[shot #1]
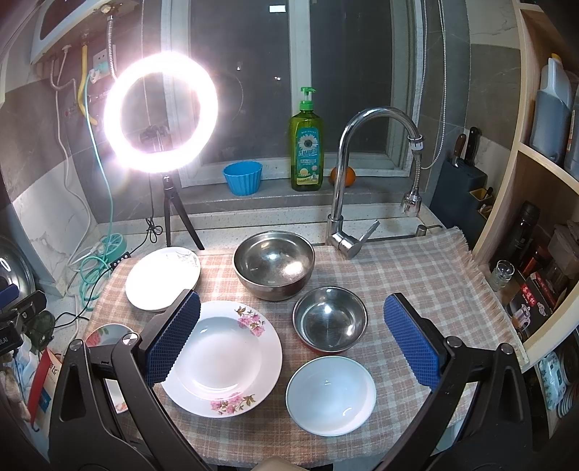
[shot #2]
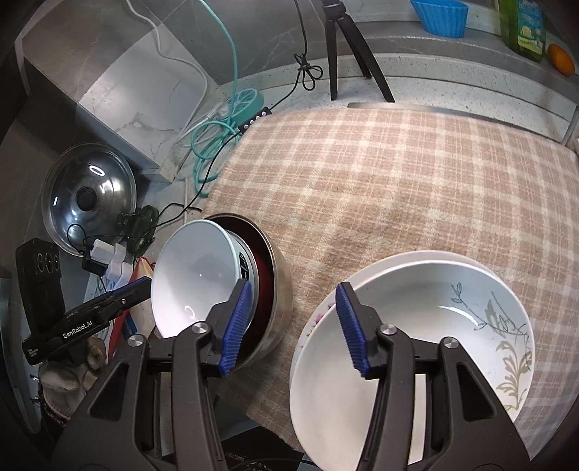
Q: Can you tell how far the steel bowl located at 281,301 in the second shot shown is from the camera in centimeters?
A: ~15.4 cm
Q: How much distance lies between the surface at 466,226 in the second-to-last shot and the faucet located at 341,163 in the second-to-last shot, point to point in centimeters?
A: ~41.1 cm
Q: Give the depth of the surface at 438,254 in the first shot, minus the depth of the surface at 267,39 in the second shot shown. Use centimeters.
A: 12.8 cm
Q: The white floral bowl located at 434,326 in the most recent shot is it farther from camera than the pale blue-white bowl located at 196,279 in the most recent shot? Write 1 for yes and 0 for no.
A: 0
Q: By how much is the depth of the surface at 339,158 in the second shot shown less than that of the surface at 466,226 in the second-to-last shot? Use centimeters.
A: 21.9 cm
